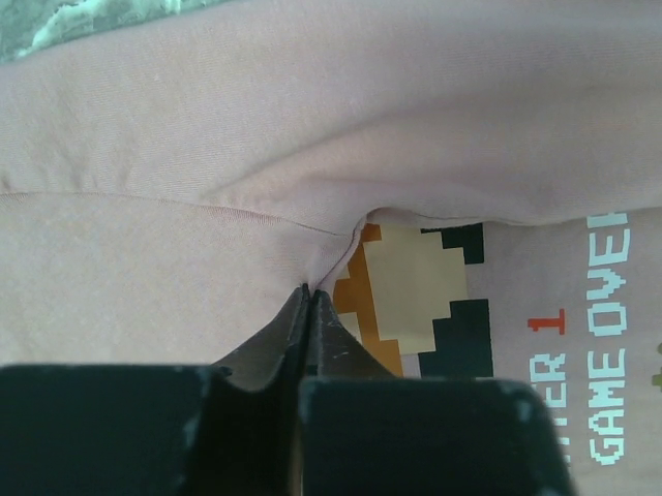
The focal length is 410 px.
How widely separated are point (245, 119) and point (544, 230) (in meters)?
0.11

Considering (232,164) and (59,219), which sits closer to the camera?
(232,164)

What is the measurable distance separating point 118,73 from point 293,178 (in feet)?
0.23

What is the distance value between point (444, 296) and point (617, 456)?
0.10 metres

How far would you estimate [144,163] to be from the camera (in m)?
0.15

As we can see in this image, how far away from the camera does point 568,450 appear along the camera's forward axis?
0.17 metres

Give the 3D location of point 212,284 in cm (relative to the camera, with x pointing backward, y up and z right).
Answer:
(-16.1, -1.4, -4.7)

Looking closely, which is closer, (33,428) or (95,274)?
(33,428)

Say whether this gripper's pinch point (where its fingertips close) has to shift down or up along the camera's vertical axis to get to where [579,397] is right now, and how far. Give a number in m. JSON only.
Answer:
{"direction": "down", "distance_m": 0.040}

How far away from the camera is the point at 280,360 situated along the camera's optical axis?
8.3cm

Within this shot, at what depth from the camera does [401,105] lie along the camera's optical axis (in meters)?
0.13

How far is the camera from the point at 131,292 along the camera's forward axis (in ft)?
0.54

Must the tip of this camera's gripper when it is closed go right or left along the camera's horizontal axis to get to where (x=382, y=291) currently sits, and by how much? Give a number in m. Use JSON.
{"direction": "right", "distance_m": 0.026}

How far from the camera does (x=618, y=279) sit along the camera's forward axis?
0.461 feet

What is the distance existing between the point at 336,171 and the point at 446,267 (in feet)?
0.17

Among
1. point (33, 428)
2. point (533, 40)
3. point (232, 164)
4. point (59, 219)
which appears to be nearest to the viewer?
point (33, 428)

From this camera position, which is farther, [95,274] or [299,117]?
[95,274]

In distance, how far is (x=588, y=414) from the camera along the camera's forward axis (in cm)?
15.8

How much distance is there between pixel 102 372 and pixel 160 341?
0.15 m

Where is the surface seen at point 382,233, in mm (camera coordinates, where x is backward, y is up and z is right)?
(-147, 6, 19)

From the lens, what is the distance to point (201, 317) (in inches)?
6.51

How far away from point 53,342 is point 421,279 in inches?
6.26

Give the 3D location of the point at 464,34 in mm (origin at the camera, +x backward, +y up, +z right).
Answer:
(-119, 64, 40)

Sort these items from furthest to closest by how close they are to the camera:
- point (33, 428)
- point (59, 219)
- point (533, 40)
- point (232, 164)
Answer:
1. point (59, 219)
2. point (232, 164)
3. point (533, 40)
4. point (33, 428)

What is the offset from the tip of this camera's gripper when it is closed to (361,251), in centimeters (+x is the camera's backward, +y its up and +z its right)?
(0.0, 1.7, 1.8)

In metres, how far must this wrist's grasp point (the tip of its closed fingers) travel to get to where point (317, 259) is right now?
0.01

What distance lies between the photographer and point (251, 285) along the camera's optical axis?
15.9 centimetres
